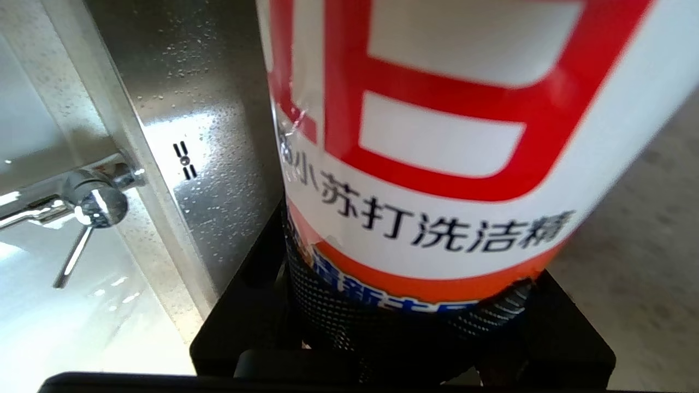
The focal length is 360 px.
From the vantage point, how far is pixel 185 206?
453 mm

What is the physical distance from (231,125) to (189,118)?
5.5 cm

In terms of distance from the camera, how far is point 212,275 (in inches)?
20.14

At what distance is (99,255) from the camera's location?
1.595 ft

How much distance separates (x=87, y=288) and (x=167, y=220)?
0.173m

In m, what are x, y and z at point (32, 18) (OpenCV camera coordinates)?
(-0.333, -0.192, 0.372)

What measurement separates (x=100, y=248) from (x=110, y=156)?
15.6 cm

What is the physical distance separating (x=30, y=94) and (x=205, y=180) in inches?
7.87

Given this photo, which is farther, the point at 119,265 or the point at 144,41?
the point at 119,265

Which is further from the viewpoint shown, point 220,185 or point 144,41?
point 220,185

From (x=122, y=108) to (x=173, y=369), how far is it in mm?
478

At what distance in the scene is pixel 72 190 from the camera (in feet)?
1.196

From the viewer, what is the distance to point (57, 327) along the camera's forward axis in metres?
0.474

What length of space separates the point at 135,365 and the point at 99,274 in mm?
183

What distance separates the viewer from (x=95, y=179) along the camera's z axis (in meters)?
0.370

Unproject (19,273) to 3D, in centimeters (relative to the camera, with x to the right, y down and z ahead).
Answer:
(-40.0, 8.7, 42.8)

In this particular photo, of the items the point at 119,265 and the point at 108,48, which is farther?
the point at 119,265

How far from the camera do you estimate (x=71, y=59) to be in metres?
0.395

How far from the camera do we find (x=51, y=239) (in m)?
0.441

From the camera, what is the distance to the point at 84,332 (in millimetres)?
502

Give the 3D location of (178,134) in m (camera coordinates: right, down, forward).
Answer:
(-0.204, -0.081, 0.421)
